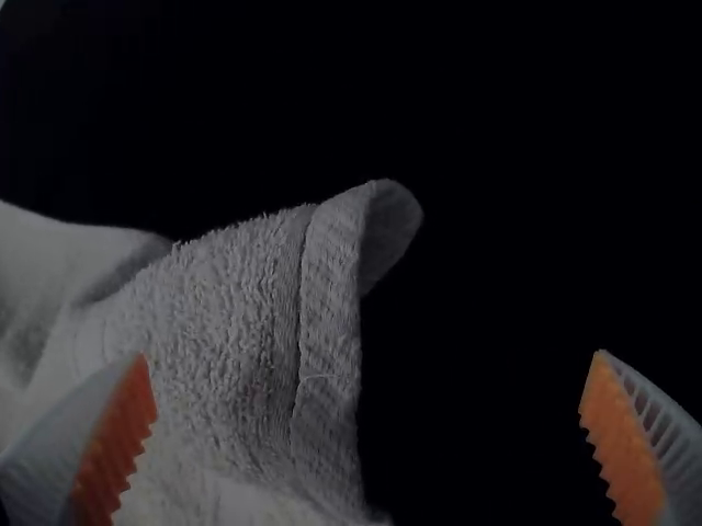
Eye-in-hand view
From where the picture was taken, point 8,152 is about 0.362m away.
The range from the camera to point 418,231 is 0.185m.
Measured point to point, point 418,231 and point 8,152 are 0.335m apart.
